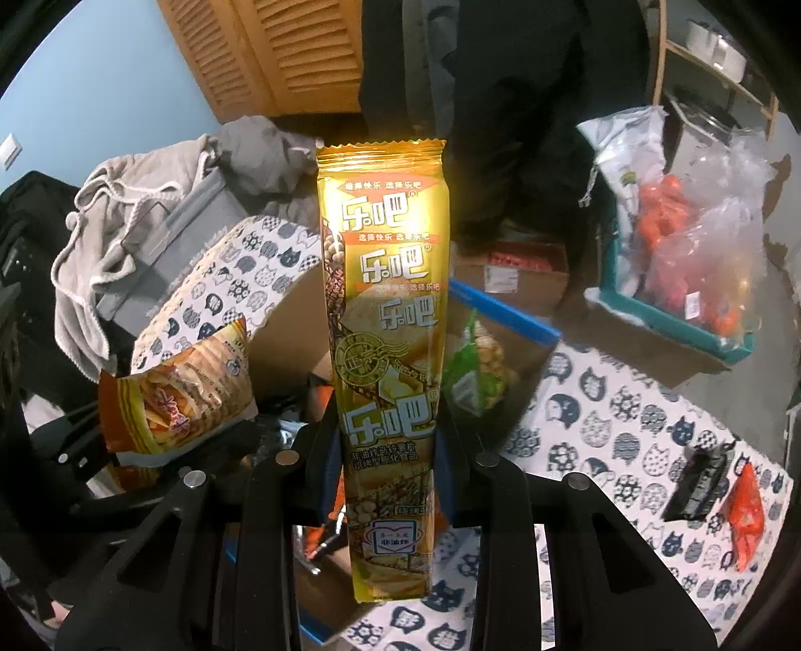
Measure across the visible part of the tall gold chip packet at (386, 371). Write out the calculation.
Real span ≈ 3.3 cm
Endpoints: (334, 375), (442, 367)
Span in pixels = √((442 - 334)² + (375 - 367)²) = 108 px
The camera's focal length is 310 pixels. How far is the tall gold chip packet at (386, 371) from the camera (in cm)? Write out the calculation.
Distance from the camera = focal length · real span / span in pixels = 310 · 3.3 / 108 = 9.5 cm
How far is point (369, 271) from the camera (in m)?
0.089
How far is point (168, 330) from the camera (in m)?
0.446
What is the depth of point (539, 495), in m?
0.066
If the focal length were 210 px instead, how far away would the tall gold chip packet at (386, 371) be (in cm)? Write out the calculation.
Distance from the camera = focal length · real span / span in pixels = 210 · 3.3 / 108 = 6.4 cm
